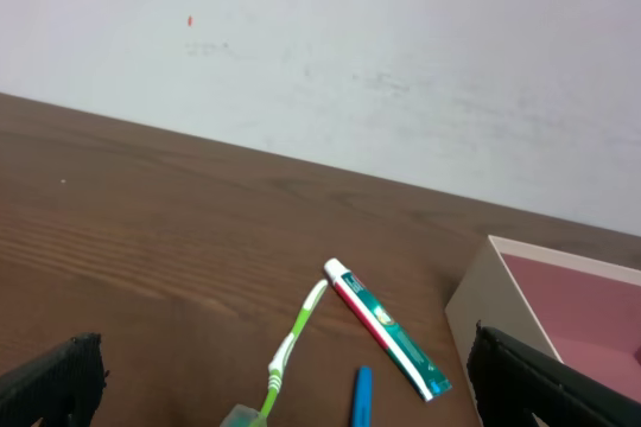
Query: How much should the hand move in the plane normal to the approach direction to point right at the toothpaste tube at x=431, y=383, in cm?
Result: The in-plane displacement from the gripper axis to the toothpaste tube at x=431, y=383 amounts to 11.5 cm right and 17.0 cm down.
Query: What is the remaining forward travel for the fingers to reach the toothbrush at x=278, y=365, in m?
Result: Only counting the approach direction, the toothbrush at x=278, y=365 is forward of the fingertip plane by 0.130 m.
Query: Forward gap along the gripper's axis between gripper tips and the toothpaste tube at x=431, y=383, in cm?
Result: Depth-wise, along the approach, the toothpaste tube at x=431, y=383 lies in front of the fingers by 13.3 cm.
